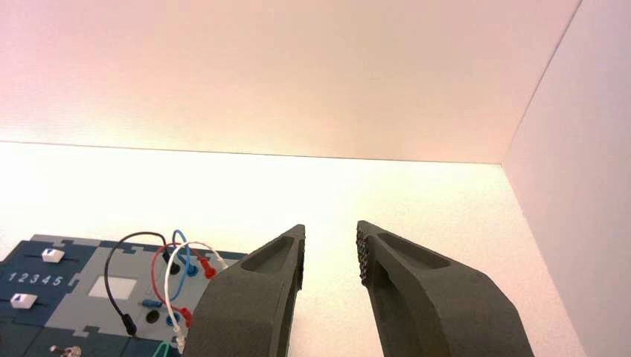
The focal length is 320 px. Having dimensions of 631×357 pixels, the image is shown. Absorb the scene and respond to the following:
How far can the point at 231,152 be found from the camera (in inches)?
25.15

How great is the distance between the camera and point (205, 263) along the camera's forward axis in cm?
37.8

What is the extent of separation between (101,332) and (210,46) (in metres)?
0.415

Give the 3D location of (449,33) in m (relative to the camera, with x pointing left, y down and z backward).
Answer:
(-0.199, -0.211, -0.450)

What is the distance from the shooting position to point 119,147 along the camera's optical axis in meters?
0.668

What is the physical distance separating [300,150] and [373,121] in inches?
5.90

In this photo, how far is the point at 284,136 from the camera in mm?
596

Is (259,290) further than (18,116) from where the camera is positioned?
No

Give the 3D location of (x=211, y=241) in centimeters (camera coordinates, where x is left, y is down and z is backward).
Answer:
(15.5, 9.6, -49.4)

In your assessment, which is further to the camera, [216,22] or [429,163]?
[429,163]

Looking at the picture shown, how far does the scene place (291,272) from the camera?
8.8 cm

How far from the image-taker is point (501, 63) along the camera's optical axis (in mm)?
470

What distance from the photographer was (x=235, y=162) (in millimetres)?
618

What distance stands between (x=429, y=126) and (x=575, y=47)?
0.703 ft

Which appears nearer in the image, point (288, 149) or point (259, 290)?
point (259, 290)

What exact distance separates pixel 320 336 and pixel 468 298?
36.2 centimetres

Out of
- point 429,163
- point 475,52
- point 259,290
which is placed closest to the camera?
point 259,290

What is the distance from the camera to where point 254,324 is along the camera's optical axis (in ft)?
0.228

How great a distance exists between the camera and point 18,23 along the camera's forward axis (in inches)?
20.24

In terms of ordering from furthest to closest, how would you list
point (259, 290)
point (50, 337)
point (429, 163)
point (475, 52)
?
point (429, 163), point (475, 52), point (50, 337), point (259, 290)

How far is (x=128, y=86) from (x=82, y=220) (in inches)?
9.73

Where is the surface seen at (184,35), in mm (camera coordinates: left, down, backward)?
(199, -228, -494)

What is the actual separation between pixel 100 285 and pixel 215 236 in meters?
0.168
